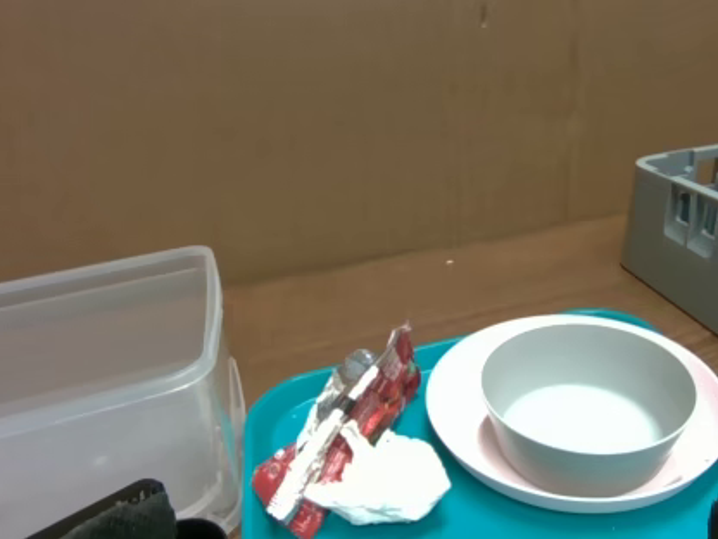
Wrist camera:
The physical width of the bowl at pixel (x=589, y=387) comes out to 12 centimetres.
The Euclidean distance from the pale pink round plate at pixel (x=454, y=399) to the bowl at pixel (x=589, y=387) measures 9 centimetres.
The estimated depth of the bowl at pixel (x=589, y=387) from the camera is 38 centimetres.
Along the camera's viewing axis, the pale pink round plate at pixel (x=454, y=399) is 37 centimetres out.
